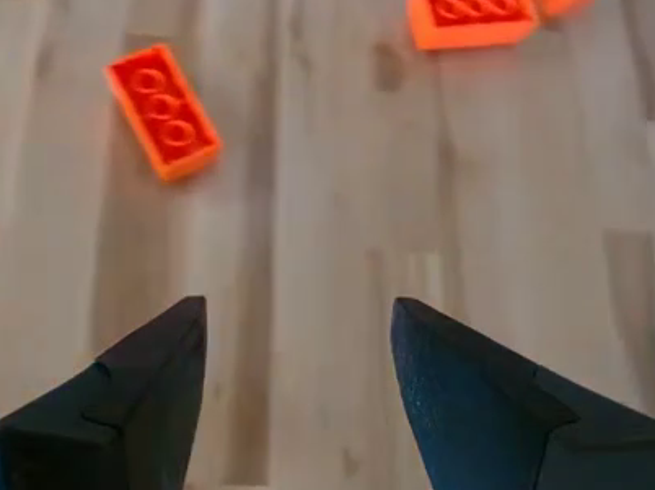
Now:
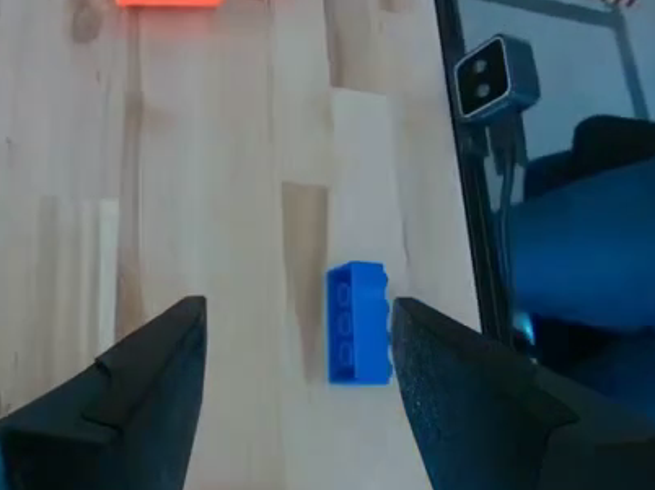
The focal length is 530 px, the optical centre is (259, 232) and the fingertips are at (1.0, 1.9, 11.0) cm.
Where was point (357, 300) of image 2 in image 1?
out of view
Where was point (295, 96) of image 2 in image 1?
[607, 135]
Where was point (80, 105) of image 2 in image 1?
[394, 155]
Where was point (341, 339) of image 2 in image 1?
out of view
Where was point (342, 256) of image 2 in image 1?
out of view
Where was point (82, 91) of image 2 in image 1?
[394, 142]
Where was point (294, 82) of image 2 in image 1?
[604, 118]
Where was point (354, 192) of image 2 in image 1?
out of view
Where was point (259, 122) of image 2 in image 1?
[572, 165]
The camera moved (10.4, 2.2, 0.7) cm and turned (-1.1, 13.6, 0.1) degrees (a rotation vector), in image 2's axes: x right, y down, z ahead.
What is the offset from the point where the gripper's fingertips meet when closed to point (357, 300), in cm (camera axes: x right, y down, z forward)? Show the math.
In image 1: out of view, so can't triangulate
Depth by eye ≈ 28.2 cm
Right of the camera = (x − centre x) × depth ÷ focal length = (357 − 259) × 28.2 ÷ 530 = 5.2 cm
Down from the camera = (y − centre y) × depth ÷ focal length = (300 − 232) × 28.2 ÷ 530 = 3.6 cm
From the fingertips = (right, down, depth) − fingertips = (5.2, 3.6, 28.2) − (1.0, 1.9, 11.0) = (4.2, 1.7, 17.2) cm
Between the fingers? no
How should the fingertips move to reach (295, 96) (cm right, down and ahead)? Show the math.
In image 1: (607, 135)
Lens distortion: small
Corrected for the turn = (607, 135) rotated by (1.1, -13.6, -0.1) degrees = (449, 135)
Shift in x = 449 − 295 = 154 px
Pixels from centre = 449 − 259 = 190 px
Depth = (focal length × move right − pixels from centre × move ahead) ÷ shift = (530 × 10.4 − 190 × 0.7) ÷ 154 = (5512 − 133) ÷ 154 = 5379 ÷ 154 = 34.9 cm
Right of the camera = (x − centre x) × depth ÷ focal length = (295 − 259) × 34.9 ÷ 530 = 2.4 cm
Down from the camera = (y − centre y) × depth ÷ focal length = (96 − 232) × 34.9 ÷ 530 = -9.0 cm
From the fingertips = (right, down, depth) − fingertips = (2.4, -9.0, 34.9) − (1.0, 1.9, 11.0) = (1.4, -10.9, 23.9) cm
Between the fingers? no
